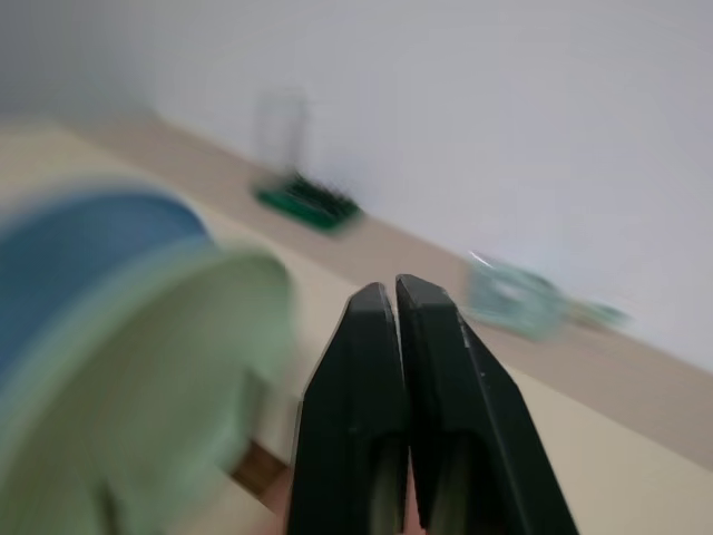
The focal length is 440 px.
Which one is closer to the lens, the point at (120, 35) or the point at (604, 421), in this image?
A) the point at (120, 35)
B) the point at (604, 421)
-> B
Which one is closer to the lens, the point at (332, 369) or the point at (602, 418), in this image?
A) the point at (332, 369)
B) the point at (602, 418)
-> A
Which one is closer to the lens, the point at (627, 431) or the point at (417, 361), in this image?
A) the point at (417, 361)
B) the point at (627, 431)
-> A
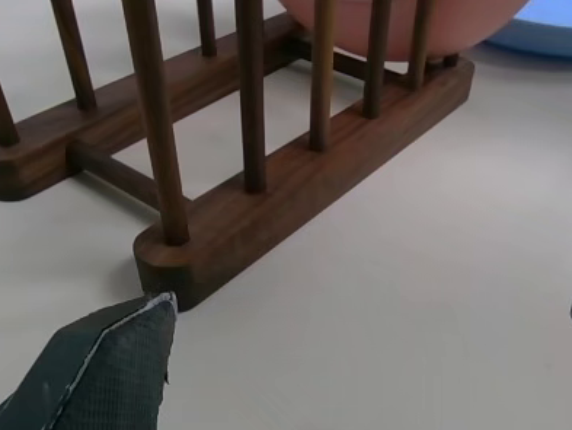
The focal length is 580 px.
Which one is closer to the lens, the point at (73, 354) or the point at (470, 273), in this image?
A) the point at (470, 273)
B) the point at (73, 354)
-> B
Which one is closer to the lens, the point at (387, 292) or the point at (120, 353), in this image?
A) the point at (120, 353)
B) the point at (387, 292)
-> A
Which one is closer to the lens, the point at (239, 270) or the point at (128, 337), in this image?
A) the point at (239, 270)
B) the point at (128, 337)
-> B
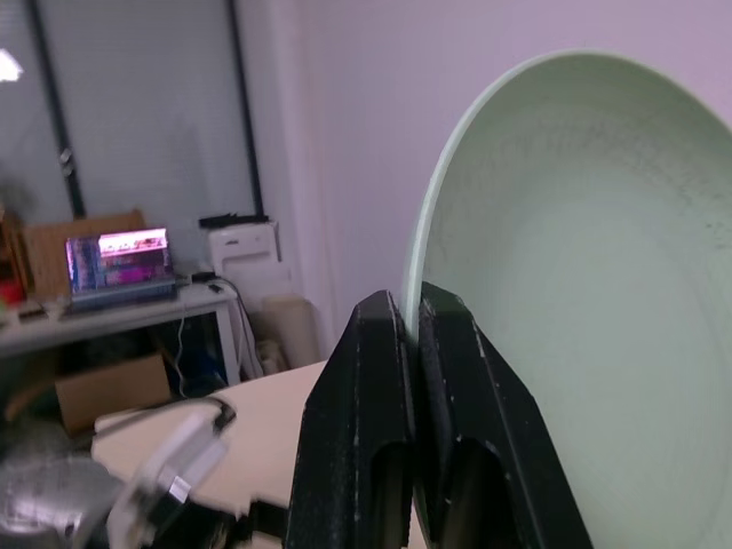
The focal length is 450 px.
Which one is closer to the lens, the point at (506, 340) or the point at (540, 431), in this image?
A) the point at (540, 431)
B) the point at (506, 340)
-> A
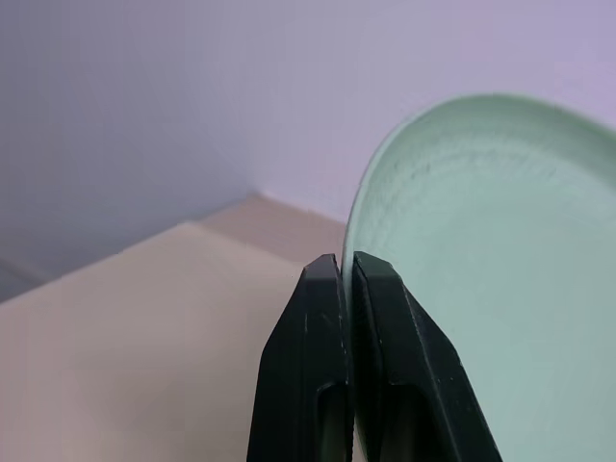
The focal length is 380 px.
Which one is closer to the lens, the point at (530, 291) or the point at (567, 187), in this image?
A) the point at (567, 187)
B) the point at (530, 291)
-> B
